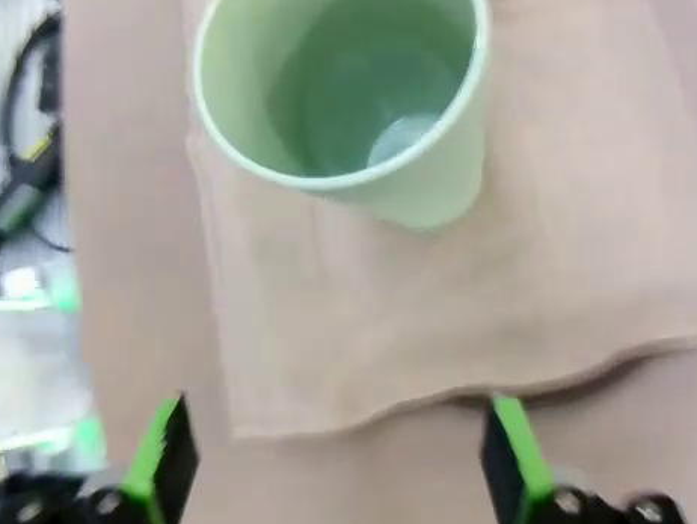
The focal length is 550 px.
Quick sanity check: the pale green cup at x=347, y=67 more than 500 mm out from the camera?
A. No B. Yes
A.
I'm trying to figure out if the surface at x=581, y=136 or the surface at x=127, y=169 is closer to the camera. Which?
A. the surface at x=127, y=169 B. the surface at x=581, y=136
B.
From this vantage point, how far off is the surface at x=439, y=243?
A. 291 mm B. 559 mm
A.
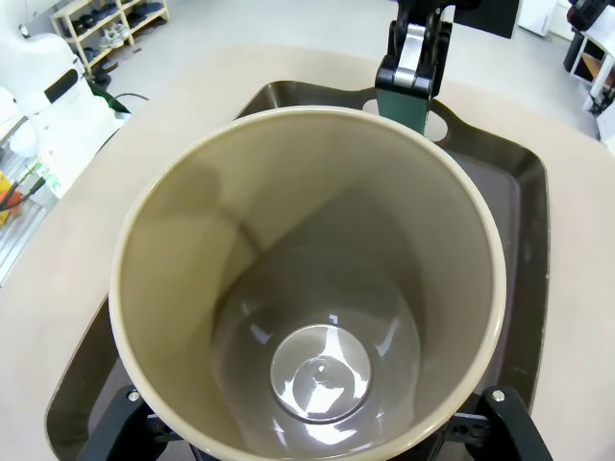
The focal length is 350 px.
Quick sanity check: the cup at x=317, y=289 more than 100 mm out from the camera?
A. Yes B. No
A.
I'm trying to figure out if the surface at x=131, y=191 or the surface at x=427, y=202 is closer to the camera. Which?
A. the surface at x=427, y=202 B. the surface at x=131, y=191
A.
From this vantage point, how far off is the surface at x=599, y=234?
A. 506 mm B. 261 mm C. 134 mm
B.
